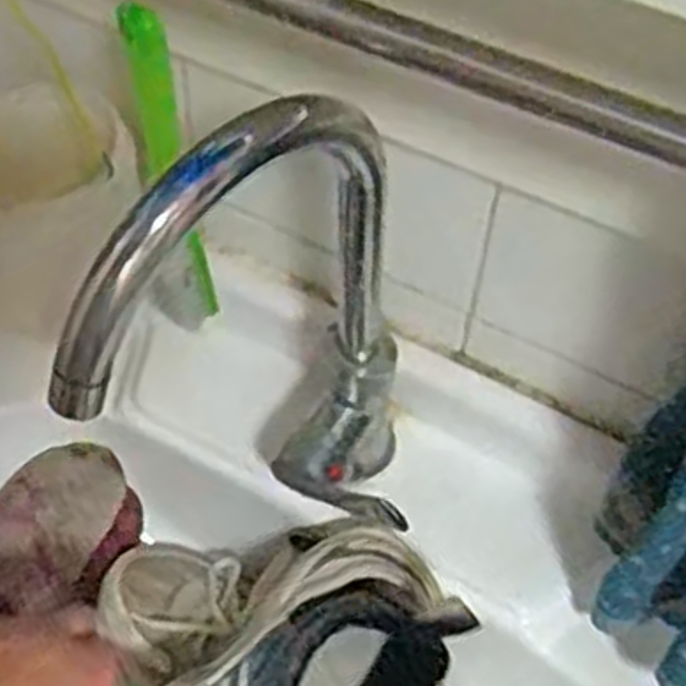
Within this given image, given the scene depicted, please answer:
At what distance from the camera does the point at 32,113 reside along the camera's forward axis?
67.8 centimetres

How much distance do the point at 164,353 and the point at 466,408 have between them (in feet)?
0.686

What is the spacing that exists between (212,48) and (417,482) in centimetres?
31.9

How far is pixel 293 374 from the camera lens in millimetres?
740

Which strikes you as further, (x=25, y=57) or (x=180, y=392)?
(x=180, y=392)

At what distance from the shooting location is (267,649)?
0.624 meters

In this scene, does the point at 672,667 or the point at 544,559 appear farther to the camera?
the point at 544,559

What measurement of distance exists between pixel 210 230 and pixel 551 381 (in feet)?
0.794

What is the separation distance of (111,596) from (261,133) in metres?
0.457

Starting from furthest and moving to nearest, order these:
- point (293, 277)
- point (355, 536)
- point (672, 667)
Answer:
point (293, 277)
point (355, 536)
point (672, 667)

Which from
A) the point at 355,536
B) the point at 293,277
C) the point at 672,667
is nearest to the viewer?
the point at 672,667

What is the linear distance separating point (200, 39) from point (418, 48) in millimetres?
194

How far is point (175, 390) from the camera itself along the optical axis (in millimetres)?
752

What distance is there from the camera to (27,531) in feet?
2.515

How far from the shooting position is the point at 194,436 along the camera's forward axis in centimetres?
74.9

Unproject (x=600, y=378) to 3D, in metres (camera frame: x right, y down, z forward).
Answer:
(0.148, 0.021, 0.662)

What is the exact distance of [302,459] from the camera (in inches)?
25.42

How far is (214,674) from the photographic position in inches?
24.91

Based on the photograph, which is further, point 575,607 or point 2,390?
point 2,390

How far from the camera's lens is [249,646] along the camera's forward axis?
634 millimetres

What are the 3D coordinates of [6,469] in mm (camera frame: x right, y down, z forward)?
(-239, 90, 771)

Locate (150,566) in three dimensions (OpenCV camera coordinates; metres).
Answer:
(-0.136, 0.159, 0.778)

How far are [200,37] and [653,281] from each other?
10.47 inches
